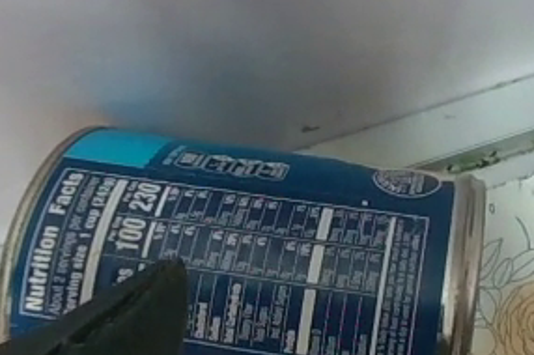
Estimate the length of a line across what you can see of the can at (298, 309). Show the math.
Real span ≈ 11.1 cm
Opposite edges: (2, 267), (472, 334)
Apparent span = √((472 − 2)² + (334 − 267)²) = 475 px
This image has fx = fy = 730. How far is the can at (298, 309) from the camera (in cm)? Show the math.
Depth = focal length × real span ÷ apparent span = 730 × 11.1 ÷ 475 = 17.1 cm
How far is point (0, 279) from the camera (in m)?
0.171
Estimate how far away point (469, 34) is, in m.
0.233
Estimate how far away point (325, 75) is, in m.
0.230
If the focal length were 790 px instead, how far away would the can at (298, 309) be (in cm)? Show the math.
Depth = focal length × real span ÷ apparent span = 790 × 11.1 ÷ 475 = 18.5 cm
